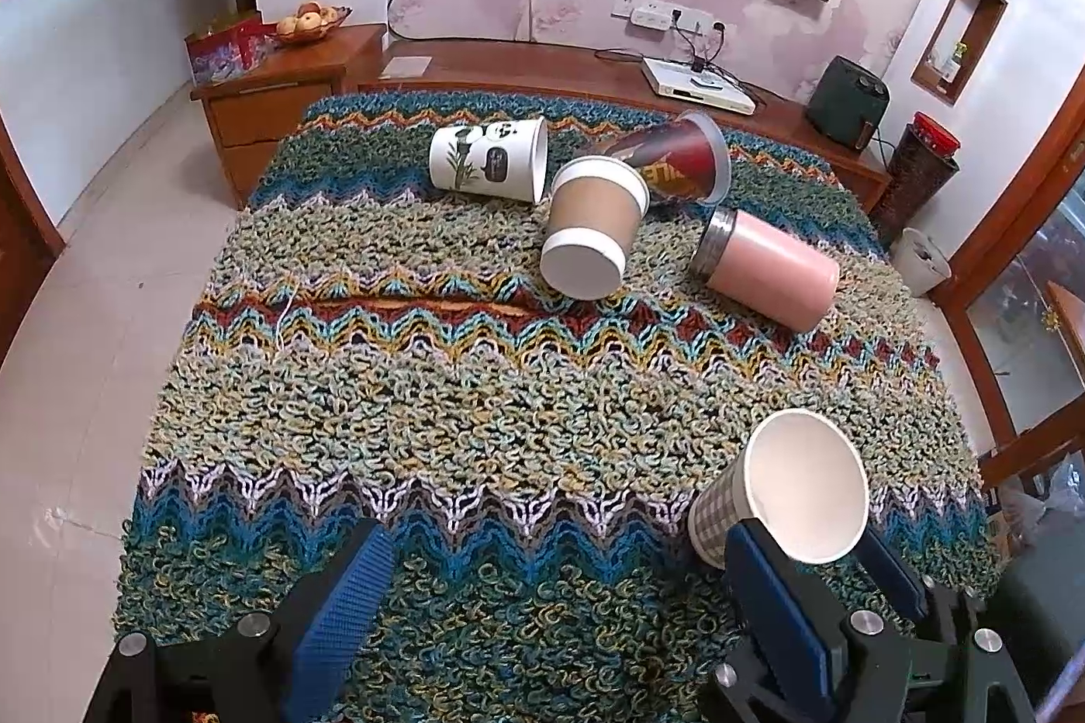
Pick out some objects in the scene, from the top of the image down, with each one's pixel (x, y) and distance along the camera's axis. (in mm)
1. fruit bowl: [305, 32]; 893 mm
2. white router box: [672, 80]; 1167 mm
3. white printed paper cup: [504, 159]; 325 mm
4. brown paper cup: [599, 204]; 291 mm
5. pink bottle: [741, 257]; 306 mm
6. white trash bin: [919, 262]; 1385 mm

